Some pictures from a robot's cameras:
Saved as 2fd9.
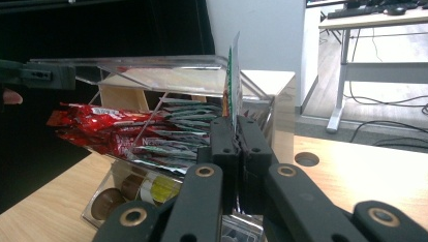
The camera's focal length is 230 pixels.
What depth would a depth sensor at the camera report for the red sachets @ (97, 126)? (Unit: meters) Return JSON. {"estimate_m": 0.23}
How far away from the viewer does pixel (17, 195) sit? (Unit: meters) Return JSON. {"estimate_m": 0.97}
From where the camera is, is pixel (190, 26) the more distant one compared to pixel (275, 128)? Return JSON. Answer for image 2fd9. {"estimate": true}
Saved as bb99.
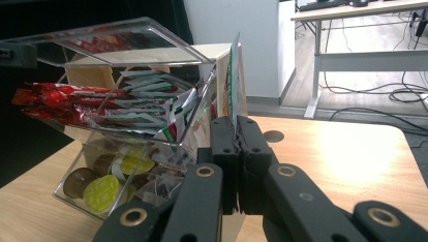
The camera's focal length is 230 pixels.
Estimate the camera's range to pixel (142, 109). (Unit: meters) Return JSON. {"estimate_m": 0.25}
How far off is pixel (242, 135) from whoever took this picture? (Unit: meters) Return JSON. {"estimate_m": 0.09}
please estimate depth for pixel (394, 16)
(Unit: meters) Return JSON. {"estimate_m": 2.98}
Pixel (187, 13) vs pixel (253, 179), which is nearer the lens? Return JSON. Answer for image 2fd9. {"estimate": "pixel (253, 179)"}
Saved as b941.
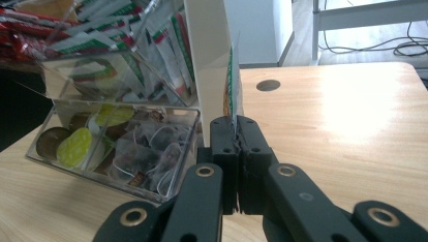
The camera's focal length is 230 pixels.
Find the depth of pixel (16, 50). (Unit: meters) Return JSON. {"estimate_m": 0.21}
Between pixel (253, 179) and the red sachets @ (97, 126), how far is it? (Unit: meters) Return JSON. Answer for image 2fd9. {"estimate_m": 0.20}
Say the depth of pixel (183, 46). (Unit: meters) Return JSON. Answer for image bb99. {"estimate_m": 0.19}
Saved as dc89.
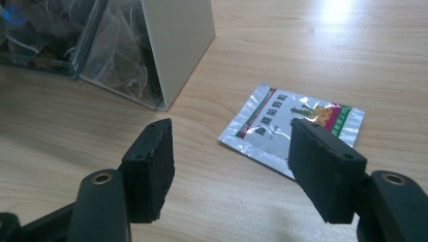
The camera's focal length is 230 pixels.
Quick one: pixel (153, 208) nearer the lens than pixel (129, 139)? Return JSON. {"estimate": true}
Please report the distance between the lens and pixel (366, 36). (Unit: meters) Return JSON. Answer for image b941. {"estimate_m": 2.02}
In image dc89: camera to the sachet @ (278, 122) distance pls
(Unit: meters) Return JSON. {"estimate_m": 0.17}
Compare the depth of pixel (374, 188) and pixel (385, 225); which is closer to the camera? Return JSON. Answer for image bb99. {"estimate": "pixel (385, 225)"}
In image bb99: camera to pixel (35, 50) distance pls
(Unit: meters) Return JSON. {"estimate_m": 0.27}
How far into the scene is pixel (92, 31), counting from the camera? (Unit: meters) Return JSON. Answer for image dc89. {"estimate_m": 0.13}
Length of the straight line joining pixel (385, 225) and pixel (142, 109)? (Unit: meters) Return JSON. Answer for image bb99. {"estimate_m": 0.24}
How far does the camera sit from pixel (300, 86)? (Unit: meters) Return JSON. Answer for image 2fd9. {"estimate_m": 1.84}
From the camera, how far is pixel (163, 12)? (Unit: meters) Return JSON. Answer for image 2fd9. {"estimate_m": 1.56}
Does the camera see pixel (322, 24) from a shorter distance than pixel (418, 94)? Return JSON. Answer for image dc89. {"estimate": false}
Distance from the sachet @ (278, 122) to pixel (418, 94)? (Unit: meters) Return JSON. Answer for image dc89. {"estimate_m": 0.11}
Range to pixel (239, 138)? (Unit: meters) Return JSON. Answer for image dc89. {"estimate_m": 0.17}
